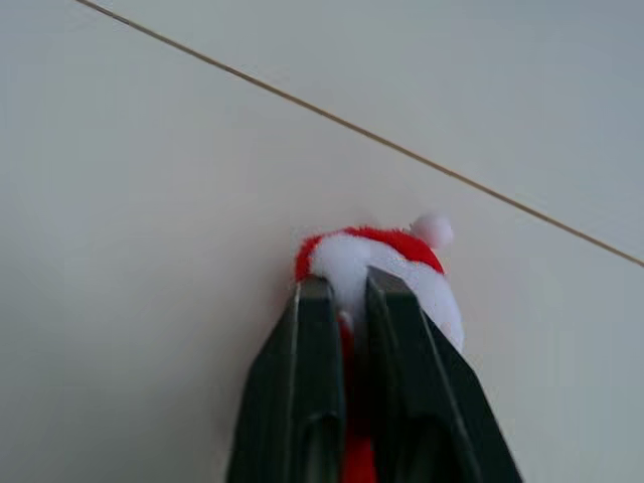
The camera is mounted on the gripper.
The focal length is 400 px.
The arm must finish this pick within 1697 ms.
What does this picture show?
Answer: A dark two-fingered gripper is at a small red-and-white plush item on a pale surface, with a thin brown line running diagonally behind it.
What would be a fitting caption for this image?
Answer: Dark gripper fingers meet a festive-looking plush on a pale surface.
how far away is the red-and-white plush ball at 387,264 from the camera in this shot
Tell me briefly.
Answer: Roughly 0.097 m from the viewpoint.
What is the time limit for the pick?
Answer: 1697 ms
I need to know if the spot at 368,350 is closer than 0.15 m to the camera.
Answer: Yes.
I'm wondering how far the spot at 343,336 is from the red-and-white plush ball at 387,264. Tell me briefly.
Answer: Around 0.027 m.
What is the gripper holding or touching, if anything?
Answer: It appears to be gripping a soft red-and-white plush item.
Who is nearer to the camera, the spot at 411,272 or the spot at 343,336? Tell me briefly.
Answer: The spot at 343,336, by the look of it.
